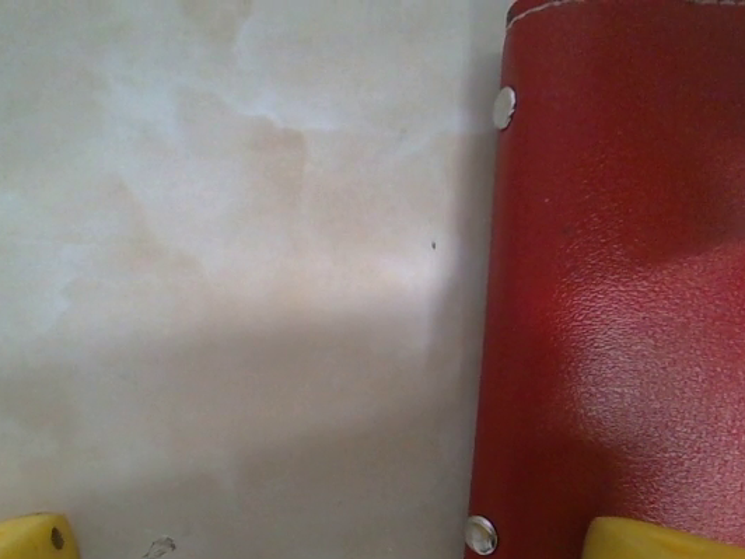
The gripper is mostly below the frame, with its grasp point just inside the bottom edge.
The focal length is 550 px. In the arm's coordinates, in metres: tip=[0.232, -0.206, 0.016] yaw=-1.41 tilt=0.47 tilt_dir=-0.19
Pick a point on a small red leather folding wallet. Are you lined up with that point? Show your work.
Small red leather folding wallet: pixel (632, 364)
Spot straight below the gripper: (322, 530)
Error right in the image ≈ 0.049 m
Error up in the image ≈ 0.031 m
Image right, in the arm's axes = (cos(yaw), sin(yaw)) = (cos(-1.41), sin(-1.41)) = (0.160, -0.987)
Image up, in the arm's axes = (-sin(yaw), cos(yaw)) = (0.987, 0.160)
Move = error right × image right + error up × image up = 0.049 × (0.160, -0.987) + 0.031 × (0.987, 0.160) = (0.038, -0.043) m
Goal = tip + move = (0.232, -0.206) + (0.038, -0.043) = (0.270, -0.249) m
Distance to move = √(0.038² + (-0.043)²) = 0.057 m
Lined up (within 0.02 m)? 0.057 ≥ 0.02, so no
